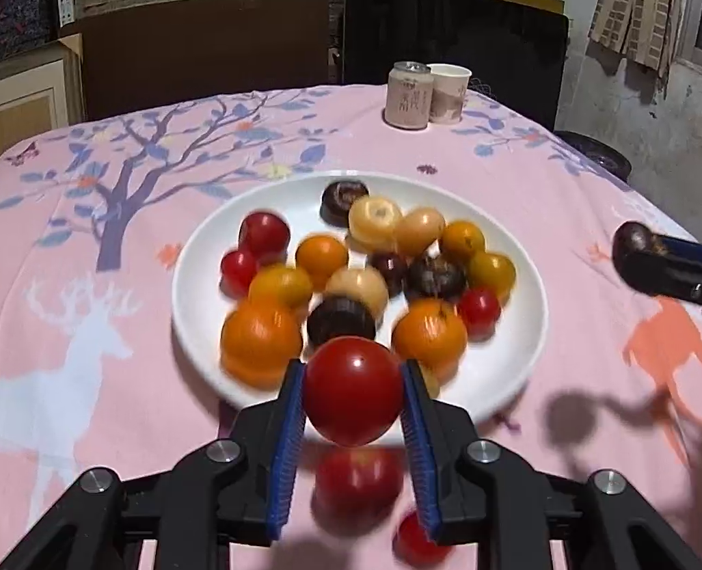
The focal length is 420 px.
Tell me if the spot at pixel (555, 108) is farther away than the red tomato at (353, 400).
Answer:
Yes.
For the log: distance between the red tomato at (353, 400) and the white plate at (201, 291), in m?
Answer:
Around 0.201 metres, point to point.
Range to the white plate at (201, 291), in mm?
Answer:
Roughly 273 millimetres from the viewpoint.
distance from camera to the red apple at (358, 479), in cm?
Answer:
Roughly 17.2 centimetres.
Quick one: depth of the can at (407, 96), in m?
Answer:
Looks like 0.535 metres.
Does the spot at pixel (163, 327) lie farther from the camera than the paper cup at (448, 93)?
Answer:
No.
